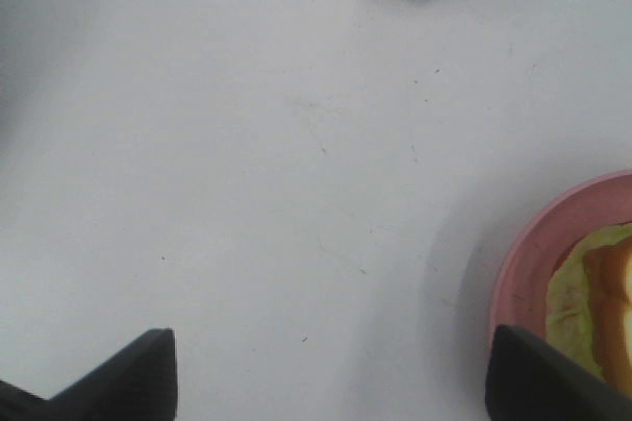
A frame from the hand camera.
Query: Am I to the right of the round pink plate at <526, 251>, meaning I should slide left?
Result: No.
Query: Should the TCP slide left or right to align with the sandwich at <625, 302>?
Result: Right.
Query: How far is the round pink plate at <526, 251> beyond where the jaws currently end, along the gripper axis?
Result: 182 millimeters.
